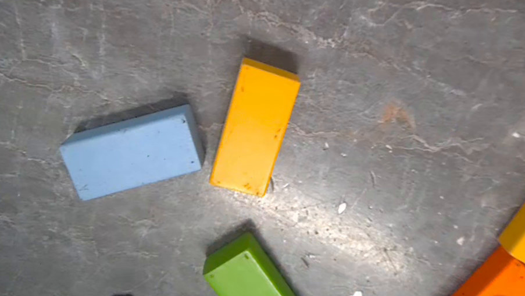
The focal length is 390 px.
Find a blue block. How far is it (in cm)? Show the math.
Position in the image: (145, 149)
Endpoints: (68, 170), (196, 136)
Size in the image = √((196 − 68)² + (170 − 136)²) = 132 px
True size ≈ 6.1 cm
Depth = focal length × true size / size in the image = 390 × 6.1 / 132 = 18.0 cm
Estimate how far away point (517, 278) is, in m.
0.232
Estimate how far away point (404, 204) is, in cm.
22.5
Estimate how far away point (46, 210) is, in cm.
20.3
